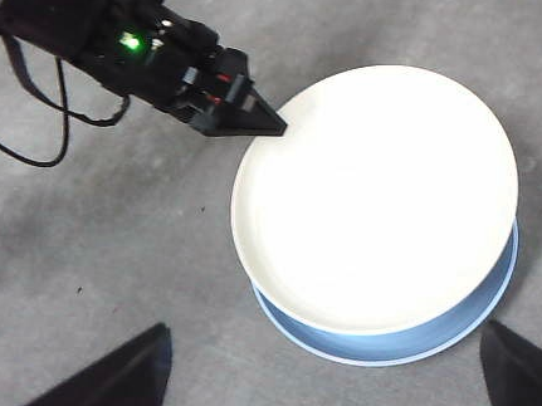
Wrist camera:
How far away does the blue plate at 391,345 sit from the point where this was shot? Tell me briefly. About 15.0 inches from the camera.
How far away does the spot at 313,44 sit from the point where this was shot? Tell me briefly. About 22.9 inches from the camera.
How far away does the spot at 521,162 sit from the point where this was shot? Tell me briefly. About 17.3 inches from the camera.
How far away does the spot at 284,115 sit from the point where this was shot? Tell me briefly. About 17.2 inches from the camera.
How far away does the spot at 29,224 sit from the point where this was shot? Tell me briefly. About 21.9 inches from the camera.
